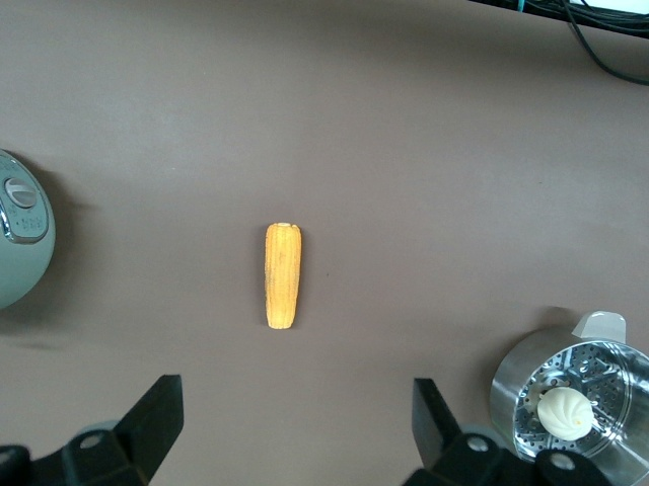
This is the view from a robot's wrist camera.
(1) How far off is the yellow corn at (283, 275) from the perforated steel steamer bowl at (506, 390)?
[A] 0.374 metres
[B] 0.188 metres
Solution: [A]
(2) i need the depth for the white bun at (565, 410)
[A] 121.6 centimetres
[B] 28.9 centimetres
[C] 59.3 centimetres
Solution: [C]
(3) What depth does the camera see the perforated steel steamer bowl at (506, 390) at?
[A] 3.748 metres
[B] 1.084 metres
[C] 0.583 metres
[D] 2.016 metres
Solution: [C]
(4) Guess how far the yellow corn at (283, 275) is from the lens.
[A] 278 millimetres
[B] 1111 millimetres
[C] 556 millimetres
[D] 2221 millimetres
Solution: [C]
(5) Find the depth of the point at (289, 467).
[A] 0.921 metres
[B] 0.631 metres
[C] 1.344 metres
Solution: [B]
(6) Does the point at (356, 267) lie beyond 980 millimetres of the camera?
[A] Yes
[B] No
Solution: [B]
